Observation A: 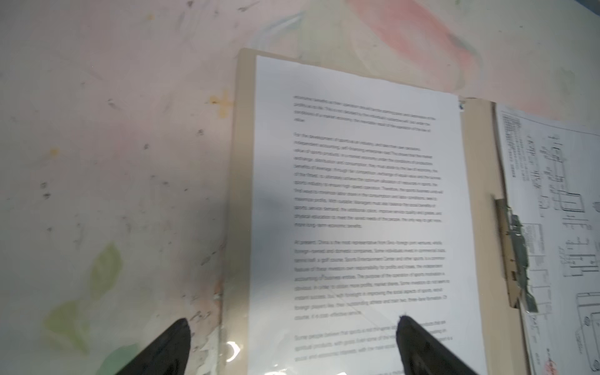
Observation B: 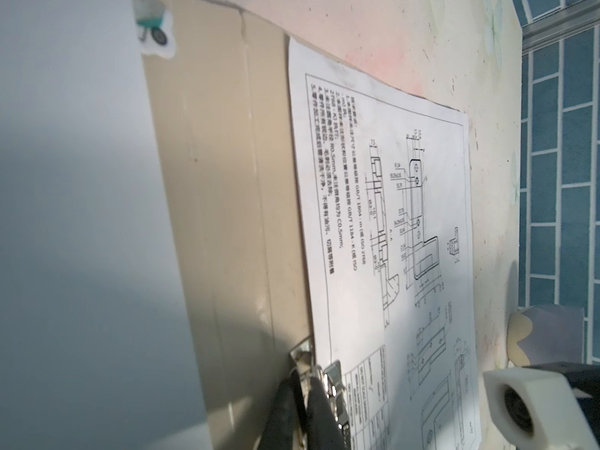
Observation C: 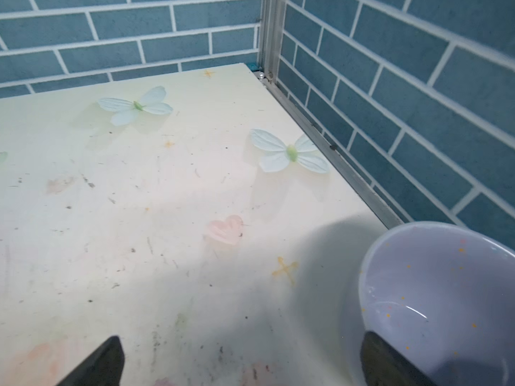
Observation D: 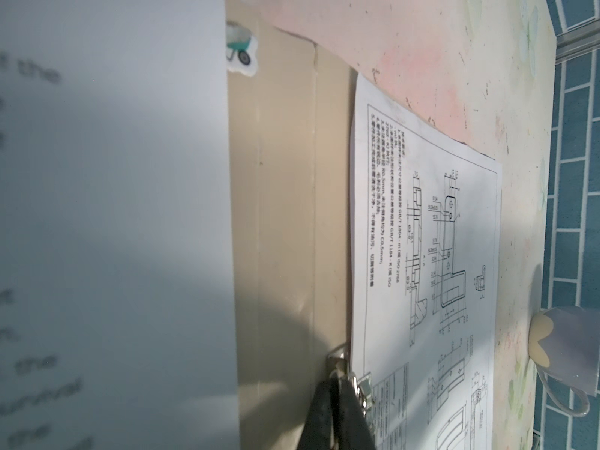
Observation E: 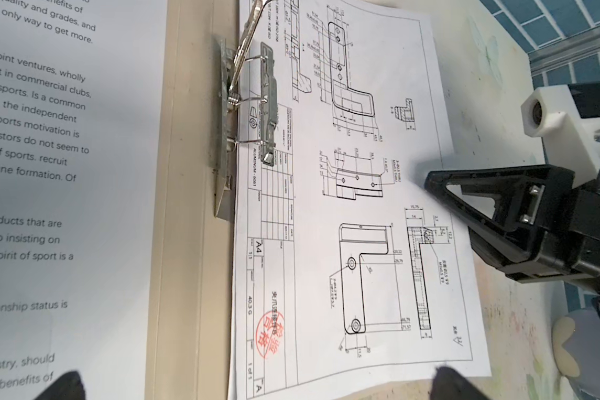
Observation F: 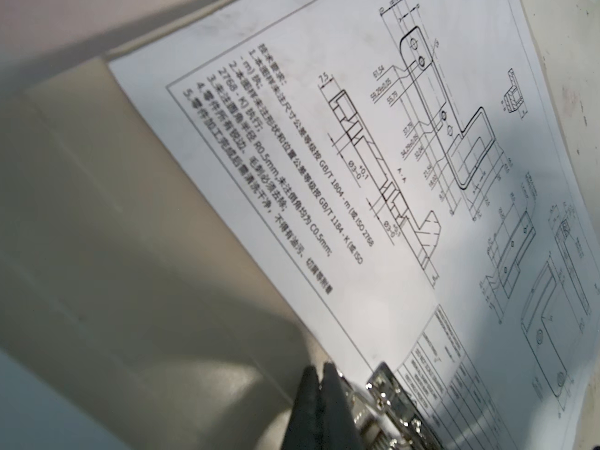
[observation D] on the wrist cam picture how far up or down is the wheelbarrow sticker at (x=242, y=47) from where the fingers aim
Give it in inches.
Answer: up by 4.0 inches
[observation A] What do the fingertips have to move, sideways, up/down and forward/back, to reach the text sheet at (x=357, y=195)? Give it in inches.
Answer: right by 2.3 inches / up by 0.5 inches / forward by 4.1 inches
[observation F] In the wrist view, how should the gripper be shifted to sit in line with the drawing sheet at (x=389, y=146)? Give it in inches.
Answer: right by 1.2 inches / up by 1.9 inches
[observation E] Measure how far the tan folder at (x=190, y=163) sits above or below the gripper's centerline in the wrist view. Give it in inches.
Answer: up by 0.3 inches
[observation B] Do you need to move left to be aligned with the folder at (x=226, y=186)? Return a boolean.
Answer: true
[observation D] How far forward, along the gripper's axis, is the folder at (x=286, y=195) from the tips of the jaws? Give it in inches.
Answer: 0.8 inches
